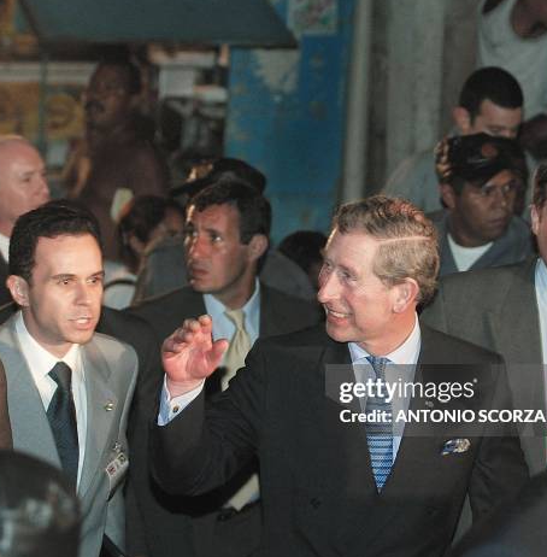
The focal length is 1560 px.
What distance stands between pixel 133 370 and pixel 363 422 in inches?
37.0

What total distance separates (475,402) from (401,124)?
5384mm

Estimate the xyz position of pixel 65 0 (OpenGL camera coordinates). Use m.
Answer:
(-1.22, 1.63, -9.12)

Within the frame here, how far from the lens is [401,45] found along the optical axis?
31.3ft

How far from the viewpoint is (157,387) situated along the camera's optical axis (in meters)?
5.15

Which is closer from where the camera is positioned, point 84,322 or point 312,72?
point 84,322

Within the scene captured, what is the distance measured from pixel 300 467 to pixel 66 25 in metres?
5.40

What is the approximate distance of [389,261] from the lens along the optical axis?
431 centimetres

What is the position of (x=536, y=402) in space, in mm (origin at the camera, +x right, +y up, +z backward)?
(796, -373, -4707)

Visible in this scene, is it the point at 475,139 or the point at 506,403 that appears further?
the point at 475,139

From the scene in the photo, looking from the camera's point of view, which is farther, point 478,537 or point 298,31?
point 298,31

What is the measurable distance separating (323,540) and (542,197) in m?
1.45

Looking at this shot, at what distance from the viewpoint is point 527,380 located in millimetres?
4778

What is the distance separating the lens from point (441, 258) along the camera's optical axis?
20.1 ft

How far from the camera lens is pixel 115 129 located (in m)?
9.31

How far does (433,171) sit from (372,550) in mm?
3302

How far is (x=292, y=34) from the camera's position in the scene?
954 centimetres

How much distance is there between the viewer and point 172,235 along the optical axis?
23.3ft

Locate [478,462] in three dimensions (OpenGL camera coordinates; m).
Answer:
(0.57, -0.51, -4.33)

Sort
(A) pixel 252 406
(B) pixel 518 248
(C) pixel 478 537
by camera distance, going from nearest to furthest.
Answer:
(C) pixel 478 537, (A) pixel 252 406, (B) pixel 518 248

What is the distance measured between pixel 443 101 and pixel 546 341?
477 cm

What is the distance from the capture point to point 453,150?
6.37 m

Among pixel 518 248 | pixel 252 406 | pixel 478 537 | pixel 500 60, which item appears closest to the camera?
pixel 478 537
